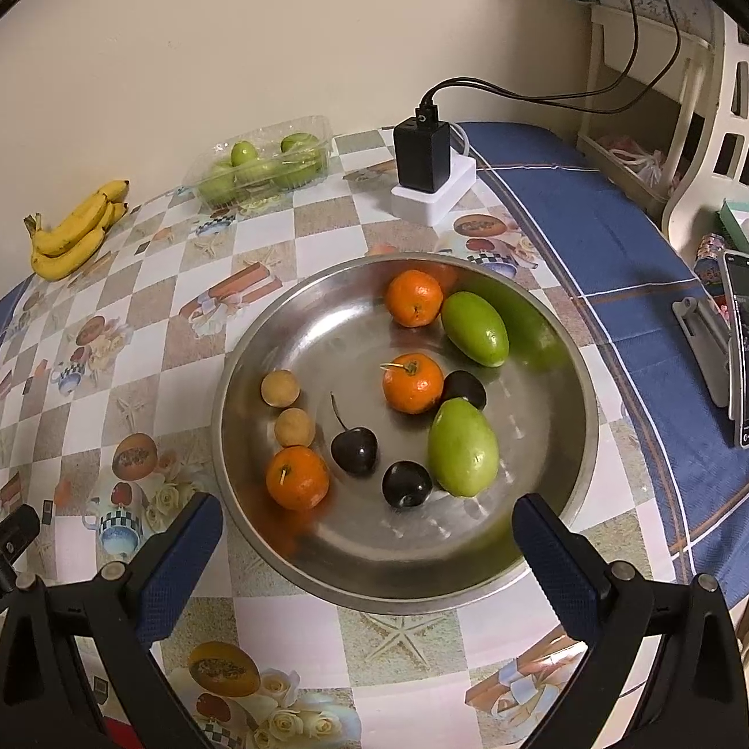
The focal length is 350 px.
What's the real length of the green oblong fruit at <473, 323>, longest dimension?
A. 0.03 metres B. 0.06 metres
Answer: B. 0.06 metres
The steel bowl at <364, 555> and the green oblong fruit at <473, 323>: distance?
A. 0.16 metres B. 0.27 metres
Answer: A. 0.16 metres
